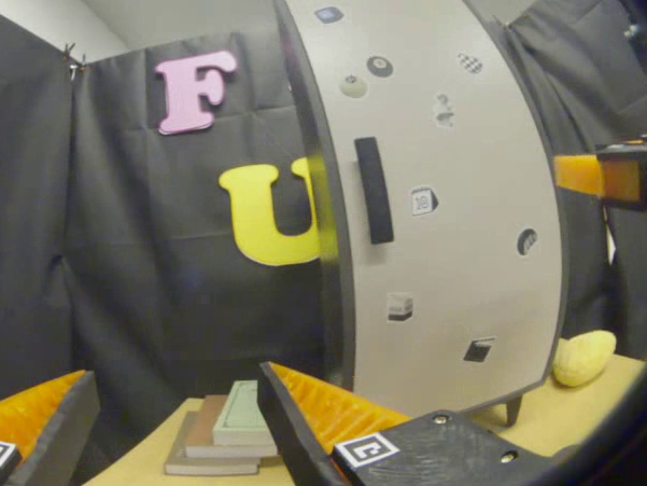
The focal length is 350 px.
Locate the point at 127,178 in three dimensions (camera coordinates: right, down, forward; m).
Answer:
(-0.603, -0.227, 0.923)

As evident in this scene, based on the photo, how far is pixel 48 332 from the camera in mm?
739

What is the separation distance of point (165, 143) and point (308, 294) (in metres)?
0.69

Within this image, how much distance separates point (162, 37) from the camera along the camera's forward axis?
2136 mm

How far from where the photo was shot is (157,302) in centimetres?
90.3

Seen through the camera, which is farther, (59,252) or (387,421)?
(59,252)

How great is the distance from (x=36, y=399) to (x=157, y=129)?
43.07 inches

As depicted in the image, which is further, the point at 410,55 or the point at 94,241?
the point at 94,241

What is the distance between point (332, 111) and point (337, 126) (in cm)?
2.9

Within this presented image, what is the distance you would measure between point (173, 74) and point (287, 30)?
0.73 meters

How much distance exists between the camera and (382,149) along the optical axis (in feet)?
1.61

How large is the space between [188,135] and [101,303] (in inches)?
26.47

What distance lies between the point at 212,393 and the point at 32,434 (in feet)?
3.25

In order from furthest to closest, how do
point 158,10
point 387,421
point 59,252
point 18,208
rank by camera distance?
point 158,10 > point 59,252 > point 18,208 > point 387,421

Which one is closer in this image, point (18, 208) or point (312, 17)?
point (312, 17)

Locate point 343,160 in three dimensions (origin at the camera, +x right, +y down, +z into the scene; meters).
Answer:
(0.034, -0.130, 0.483)

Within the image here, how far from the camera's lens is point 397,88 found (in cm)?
50.0

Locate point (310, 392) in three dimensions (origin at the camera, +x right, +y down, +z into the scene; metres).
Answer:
(0.001, 0.070, 0.133)

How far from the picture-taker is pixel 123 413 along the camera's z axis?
87.7 cm

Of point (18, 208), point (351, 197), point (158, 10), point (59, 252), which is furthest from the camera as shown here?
point (158, 10)

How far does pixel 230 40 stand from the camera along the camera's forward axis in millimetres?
1058

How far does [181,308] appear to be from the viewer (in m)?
0.91

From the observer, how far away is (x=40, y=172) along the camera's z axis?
0.77m
